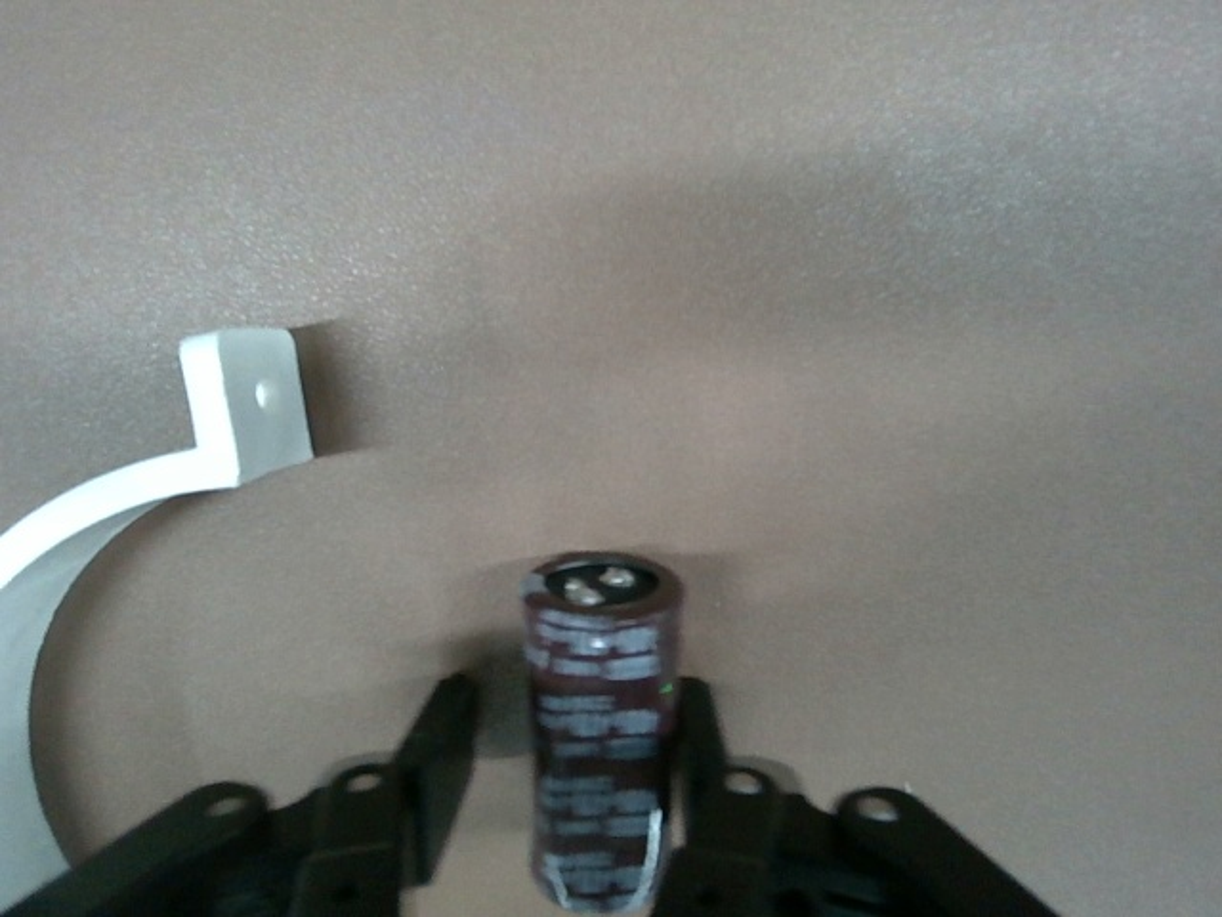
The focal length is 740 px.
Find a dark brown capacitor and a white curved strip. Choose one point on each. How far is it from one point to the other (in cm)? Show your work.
Dark brown capacitor: at (602, 717), depth: about 12.7 cm
White curved strip: at (77, 526), depth: about 12.2 cm
Difference across the image: about 9.3 cm
Depth difference = 12.7 - 12.2 = 0.5 cm
Distance = sqrt(difference across the image^2 + depth difference^2) = sqrt(9.3^2 + 0.5^2) = 9.3 cm
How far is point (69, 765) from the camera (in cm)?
16.3
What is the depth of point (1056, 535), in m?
0.145
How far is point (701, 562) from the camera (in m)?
0.148
